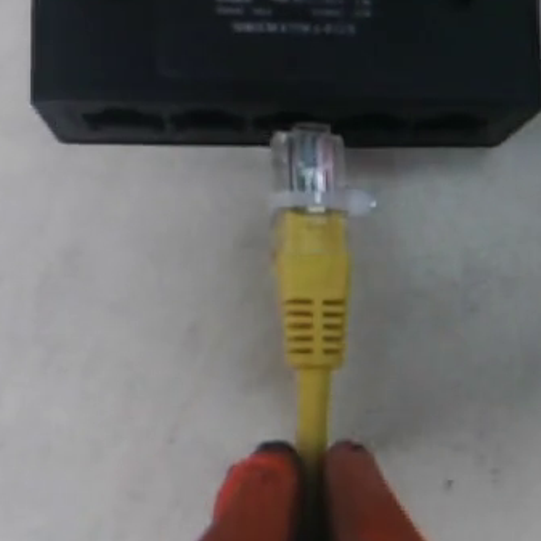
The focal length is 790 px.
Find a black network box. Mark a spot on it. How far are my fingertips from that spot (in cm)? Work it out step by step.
Where the fingertips would meet: pixel (317, 500), depth ≈ 12.0 cm
Black network box: pixel (400, 44), depth ≈ 12.5 cm
Ahead = object depth − fingertip depth = 12.5 − 12.0 = 0.5 cm
Right of the fingertips ≈ 1.3 cm
Down from the fingertips ≈ -7.1 cm
Total distance = √(ahead² + right² + down²) = √(0.5² + 1.3² + (-7.1)²) = 7.2 cm
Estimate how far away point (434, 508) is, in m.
0.143
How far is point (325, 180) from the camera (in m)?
0.118
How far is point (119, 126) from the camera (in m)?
0.131
